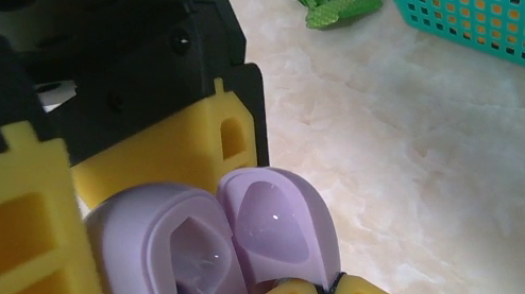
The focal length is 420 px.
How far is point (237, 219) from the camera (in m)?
0.09
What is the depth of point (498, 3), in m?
0.24
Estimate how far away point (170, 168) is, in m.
0.09
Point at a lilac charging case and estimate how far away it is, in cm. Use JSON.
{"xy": [166, 257], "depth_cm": 6.9}
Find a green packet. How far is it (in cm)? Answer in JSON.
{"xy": [333, 2], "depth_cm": 34.3}
